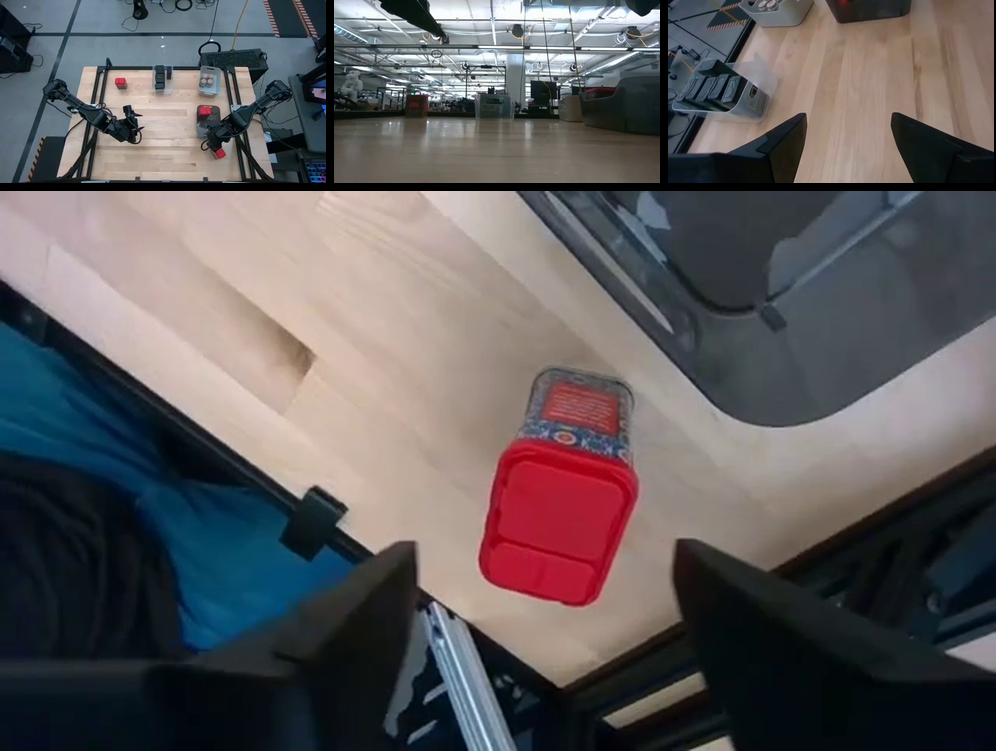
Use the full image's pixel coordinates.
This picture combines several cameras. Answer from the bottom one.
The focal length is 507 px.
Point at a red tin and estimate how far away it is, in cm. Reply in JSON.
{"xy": [556, 507], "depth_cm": 17.1}
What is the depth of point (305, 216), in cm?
21.8
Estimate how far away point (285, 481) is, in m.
0.300
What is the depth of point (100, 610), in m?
0.529
